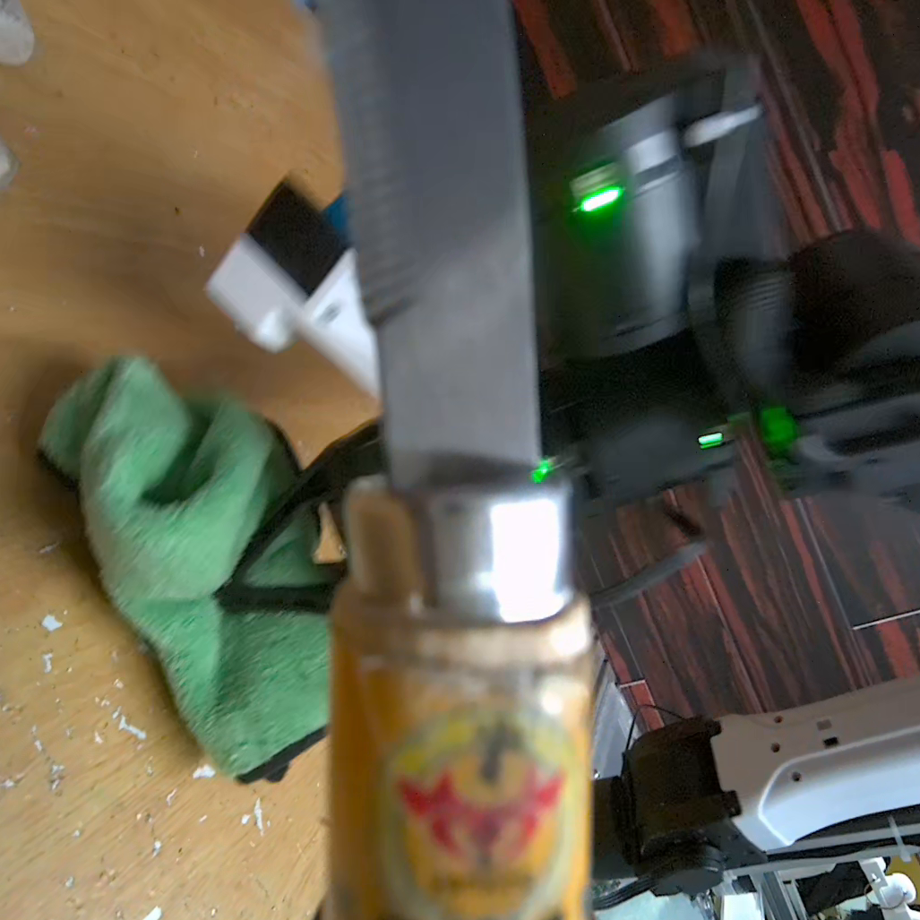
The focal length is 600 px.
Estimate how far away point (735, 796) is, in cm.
35.1
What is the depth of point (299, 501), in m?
0.225
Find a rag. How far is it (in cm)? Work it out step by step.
Pixel: (177, 469)
Endpoints: (123, 358), (302, 750)
Apparent size = sqrt((302 - 123)^2 + (750 - 358)^2) = 431 px
True size: about 15.3 cm
Distance from the camera = focal length * true size / apparent size = 600 * 15.3 / 431 = 21.3 cm
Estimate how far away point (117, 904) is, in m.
0.204
